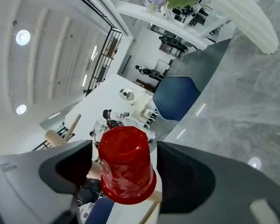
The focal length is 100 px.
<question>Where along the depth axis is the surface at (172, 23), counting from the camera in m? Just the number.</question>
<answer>1.53</answer>
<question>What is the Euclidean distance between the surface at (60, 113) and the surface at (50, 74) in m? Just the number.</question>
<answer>2.86</answer>
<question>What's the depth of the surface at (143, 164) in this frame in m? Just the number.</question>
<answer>0.08</answer>
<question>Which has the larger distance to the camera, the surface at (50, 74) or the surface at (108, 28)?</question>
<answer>surface at (108, 28)</answer>
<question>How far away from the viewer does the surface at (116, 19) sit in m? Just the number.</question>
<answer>2.09</answer>
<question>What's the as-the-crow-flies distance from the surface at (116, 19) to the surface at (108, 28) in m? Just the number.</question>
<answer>4.22</answer>
